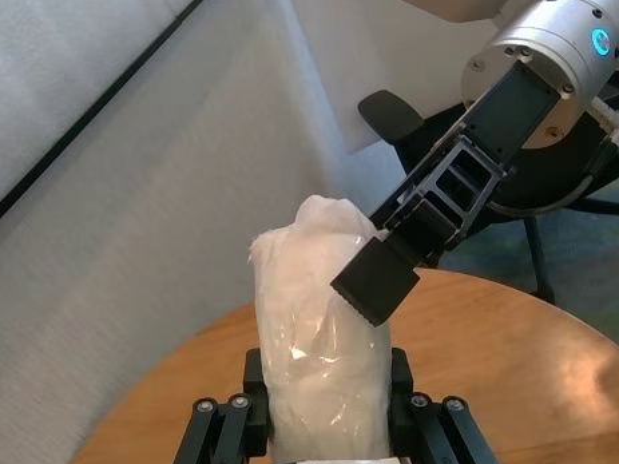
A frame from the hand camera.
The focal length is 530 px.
Q1. In this picture, how far from the camera is the point at (155, 114)?
Options: 1.176 m | 1.863 m | 2.952 m | 0.742 m
A1. 0.742 m

Q2. Checking: how far is the point at (316, 147) from my camera right now?
Options: 0.709 m | 1.219 m
A2. 1.219 m

Q3. Which of these is closer to the viewer: the point at (290, 187) or the point at (510, 425)?
Options: the point at (290, 187) | the point at (510, 425)
A3. the point at (510, 425)

